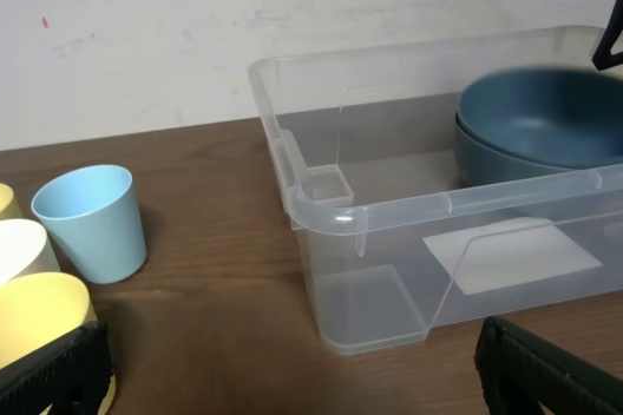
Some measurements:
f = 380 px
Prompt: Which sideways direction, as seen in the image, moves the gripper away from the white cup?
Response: right

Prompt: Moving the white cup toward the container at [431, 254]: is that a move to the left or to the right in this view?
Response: right

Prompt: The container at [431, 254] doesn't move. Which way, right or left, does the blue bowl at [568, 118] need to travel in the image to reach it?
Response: left

